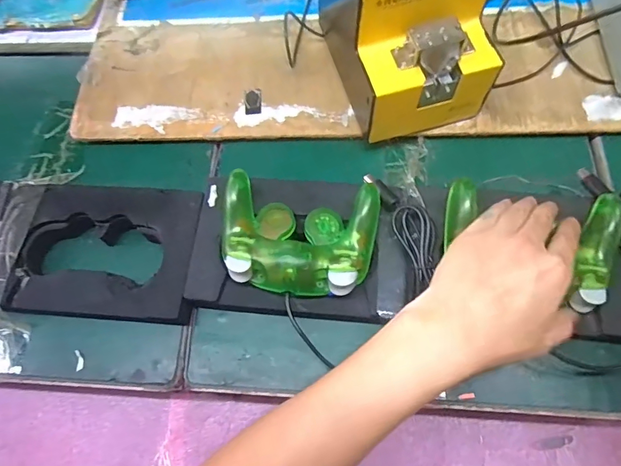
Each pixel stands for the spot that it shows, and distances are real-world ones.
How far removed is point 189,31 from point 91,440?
49.1cm

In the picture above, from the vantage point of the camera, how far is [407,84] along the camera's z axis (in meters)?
0.391

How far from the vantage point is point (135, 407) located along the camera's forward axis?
45.5cm

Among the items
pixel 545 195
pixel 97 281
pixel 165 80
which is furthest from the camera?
pixel 165 80

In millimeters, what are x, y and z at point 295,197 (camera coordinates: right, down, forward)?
(-15, -34, 413)

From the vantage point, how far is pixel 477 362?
0.283 m

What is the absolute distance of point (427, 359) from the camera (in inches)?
10.94

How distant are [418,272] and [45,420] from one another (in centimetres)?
42.3

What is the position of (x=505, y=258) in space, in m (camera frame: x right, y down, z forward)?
(0.138, 0.018, 0.306)

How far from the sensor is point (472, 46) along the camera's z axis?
1.304 ft

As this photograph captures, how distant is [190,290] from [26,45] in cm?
44.2

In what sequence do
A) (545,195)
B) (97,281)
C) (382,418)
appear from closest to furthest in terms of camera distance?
(382,418) < (97,281) < (545,195)

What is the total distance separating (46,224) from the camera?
415 mm

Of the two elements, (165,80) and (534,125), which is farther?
(165,80)

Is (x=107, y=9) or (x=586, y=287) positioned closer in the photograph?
(x=586, y=287)

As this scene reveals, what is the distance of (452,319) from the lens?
0.943 ft

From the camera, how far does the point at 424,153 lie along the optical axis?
463mm

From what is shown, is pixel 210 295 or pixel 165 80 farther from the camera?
pixel 165 80

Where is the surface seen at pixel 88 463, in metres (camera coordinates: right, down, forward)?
(-0.231, 0.239, 0.437)

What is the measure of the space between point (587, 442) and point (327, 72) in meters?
0.473

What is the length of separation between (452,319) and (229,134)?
1.014ft

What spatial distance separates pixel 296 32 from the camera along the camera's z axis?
532mm

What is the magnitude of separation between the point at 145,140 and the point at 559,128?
0.449m
